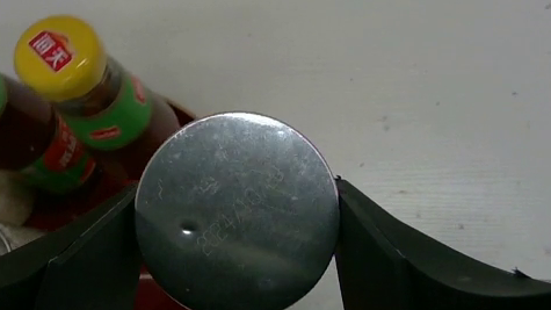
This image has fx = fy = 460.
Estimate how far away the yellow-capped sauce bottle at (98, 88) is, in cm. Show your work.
Actual size ≈ 3.3 cm
Edges: (66, 120), (121, 66)
Size in the image = √((121 - 66)² + (120 - 66)²) = 77 px
Depth = focal length · actual size / size in the image = 460 · 3.3 / 77 = 19.7 cm
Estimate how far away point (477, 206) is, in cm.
33.2
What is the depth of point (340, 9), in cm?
39.2
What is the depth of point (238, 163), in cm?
12.2
